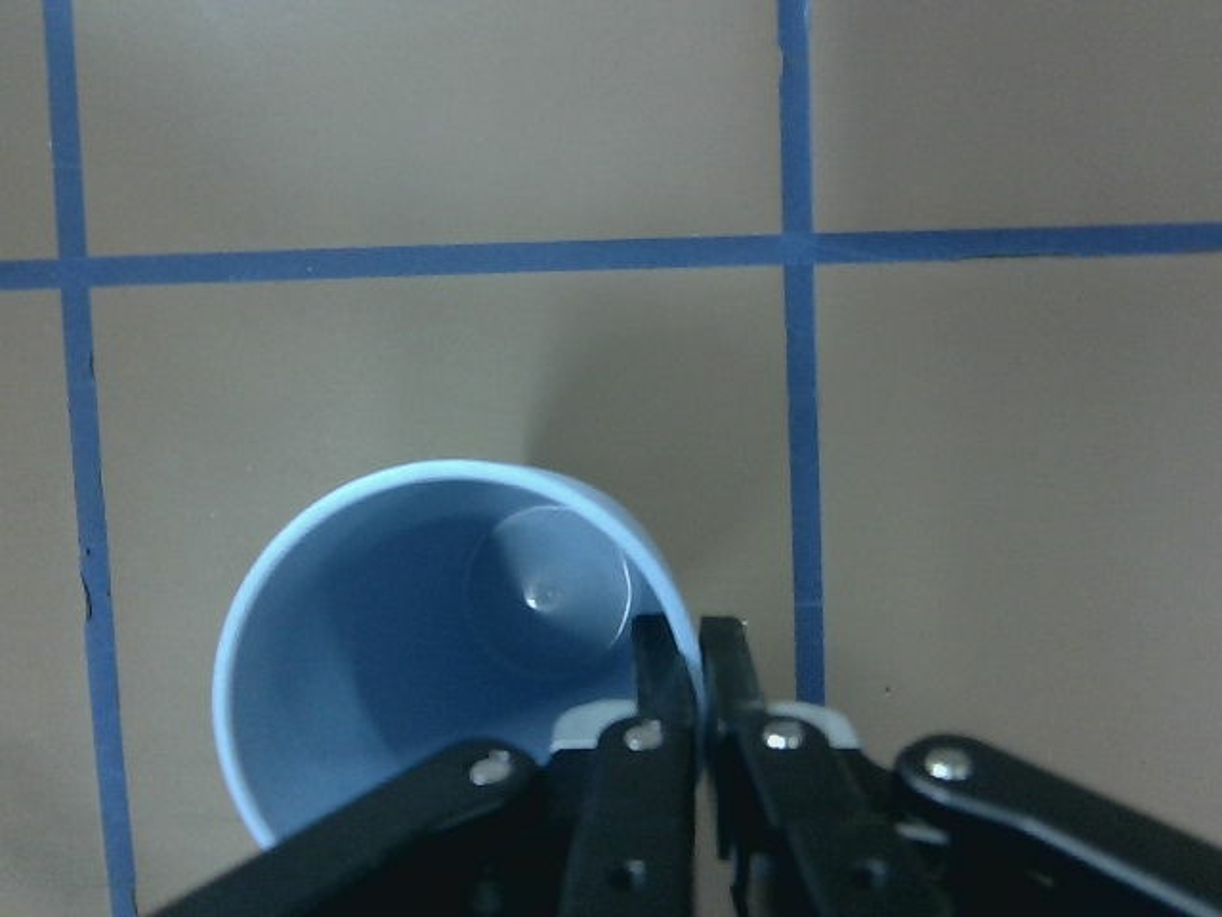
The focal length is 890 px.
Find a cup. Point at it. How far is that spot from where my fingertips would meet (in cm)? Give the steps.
Where the fingertips would meet: at (690, 672), depth ≈ 15.9 cm
Cup: at (363, 667), depth ≈ 18.5 cm
Forward = object depth - fingertip depth = 18.5 - 15.9 = 2.6 cm
Right of the fingertips ≈ -6.6 cm
Down from the fingertips ≈ 0.5 cm
Straight-line distance = √(forward² + right² + down²) = √(2.6² + (-6.6)² + 0.5²) = 7.1 cm
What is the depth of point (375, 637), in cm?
19.3
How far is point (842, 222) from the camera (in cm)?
29.0
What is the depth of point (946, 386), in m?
0.293
